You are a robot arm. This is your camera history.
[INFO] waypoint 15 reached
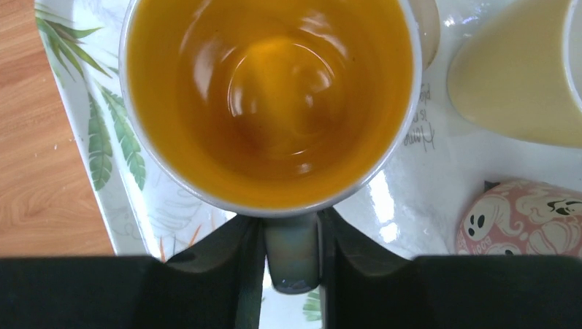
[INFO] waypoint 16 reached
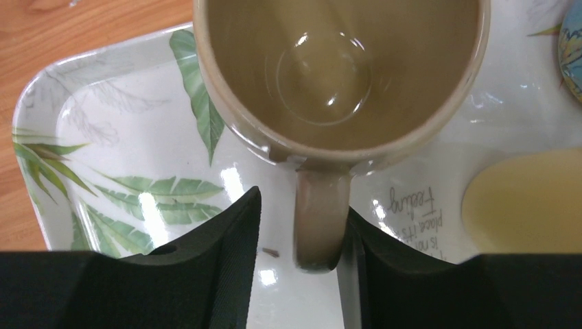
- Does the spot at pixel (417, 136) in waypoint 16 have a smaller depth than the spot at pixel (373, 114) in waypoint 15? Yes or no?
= Yes
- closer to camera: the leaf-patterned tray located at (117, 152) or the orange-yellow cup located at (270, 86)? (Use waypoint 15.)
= orange-yellow cup
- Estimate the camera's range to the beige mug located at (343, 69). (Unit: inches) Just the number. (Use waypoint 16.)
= 6.2
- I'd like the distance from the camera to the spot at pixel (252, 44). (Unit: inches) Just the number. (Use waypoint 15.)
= 5.0
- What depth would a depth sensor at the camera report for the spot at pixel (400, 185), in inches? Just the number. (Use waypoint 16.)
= 6.9
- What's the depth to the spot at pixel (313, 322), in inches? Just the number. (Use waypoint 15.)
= 9.0
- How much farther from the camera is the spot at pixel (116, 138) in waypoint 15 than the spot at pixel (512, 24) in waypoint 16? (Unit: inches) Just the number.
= 1.7
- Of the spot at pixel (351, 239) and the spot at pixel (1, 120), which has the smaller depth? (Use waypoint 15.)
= spot at pixel (351, 239)
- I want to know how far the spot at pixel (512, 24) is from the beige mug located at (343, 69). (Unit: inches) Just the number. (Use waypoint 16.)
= 4.1
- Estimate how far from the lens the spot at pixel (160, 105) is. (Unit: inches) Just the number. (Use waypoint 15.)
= 3.8
